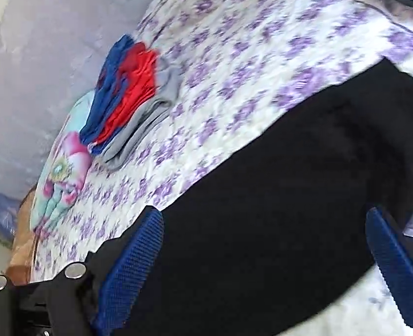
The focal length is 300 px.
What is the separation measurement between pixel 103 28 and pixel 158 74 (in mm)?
458

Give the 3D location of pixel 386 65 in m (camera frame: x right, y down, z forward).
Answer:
(0.124, -0.070, 0.176)

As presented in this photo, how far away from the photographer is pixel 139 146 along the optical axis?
613mm

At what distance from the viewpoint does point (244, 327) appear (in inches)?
7.55

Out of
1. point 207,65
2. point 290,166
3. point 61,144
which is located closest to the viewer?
point 290,166

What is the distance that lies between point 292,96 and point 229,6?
45.2 cm

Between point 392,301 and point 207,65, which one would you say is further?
point 207,65

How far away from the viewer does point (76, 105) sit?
3.448ft

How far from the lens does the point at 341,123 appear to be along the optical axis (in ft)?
0.61

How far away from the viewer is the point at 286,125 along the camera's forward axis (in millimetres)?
229

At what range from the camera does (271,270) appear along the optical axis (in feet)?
0.64

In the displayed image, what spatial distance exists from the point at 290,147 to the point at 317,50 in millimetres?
145

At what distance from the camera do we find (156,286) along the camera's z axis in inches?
11.31

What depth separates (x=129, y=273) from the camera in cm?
9.0

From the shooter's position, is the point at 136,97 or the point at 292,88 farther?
the point at 136,97

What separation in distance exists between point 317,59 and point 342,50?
0.03 m

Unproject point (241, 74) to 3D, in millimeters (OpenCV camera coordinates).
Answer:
(48, -134, 421)

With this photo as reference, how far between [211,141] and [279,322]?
250 mm

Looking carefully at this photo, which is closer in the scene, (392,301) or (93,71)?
(392,301)

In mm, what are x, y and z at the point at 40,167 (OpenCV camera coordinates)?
(-817, 24, 1330)

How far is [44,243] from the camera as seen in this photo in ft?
3.23

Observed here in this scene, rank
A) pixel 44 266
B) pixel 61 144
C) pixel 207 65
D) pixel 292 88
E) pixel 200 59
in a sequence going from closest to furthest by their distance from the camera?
pixel 292 88
pixel 207 65
pixel 200 59
pixel 44 266
pixel 61 144

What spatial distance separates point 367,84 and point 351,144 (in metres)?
0.04
